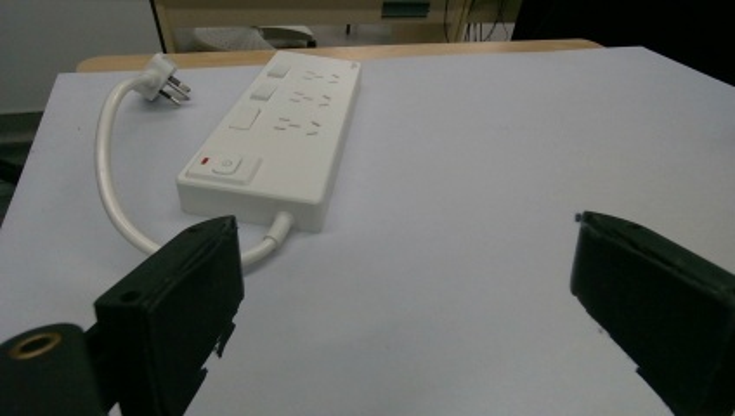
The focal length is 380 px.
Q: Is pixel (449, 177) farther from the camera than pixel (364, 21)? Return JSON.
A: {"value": false}
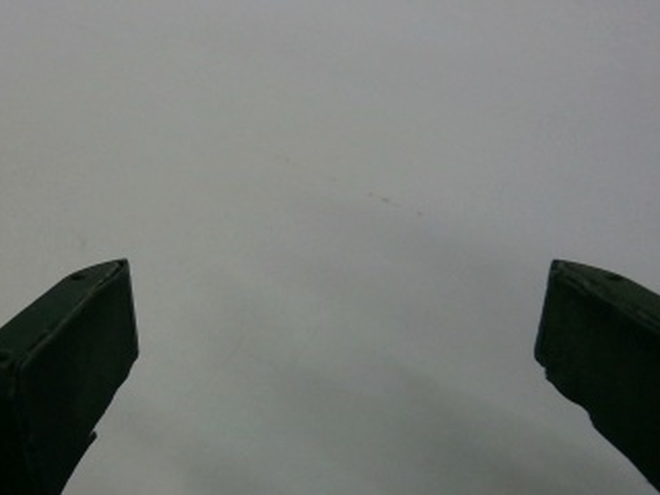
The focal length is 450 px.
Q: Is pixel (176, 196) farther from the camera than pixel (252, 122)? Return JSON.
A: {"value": false}
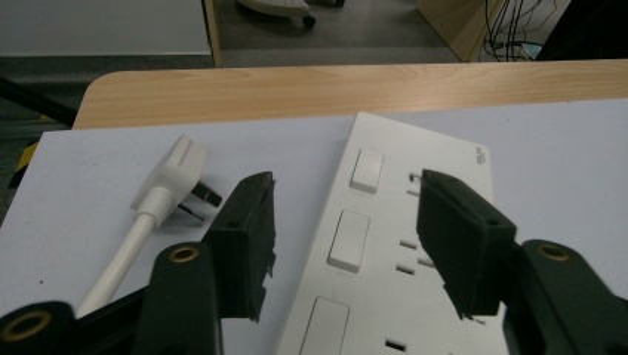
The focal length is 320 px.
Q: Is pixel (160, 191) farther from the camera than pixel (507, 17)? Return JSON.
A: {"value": false}
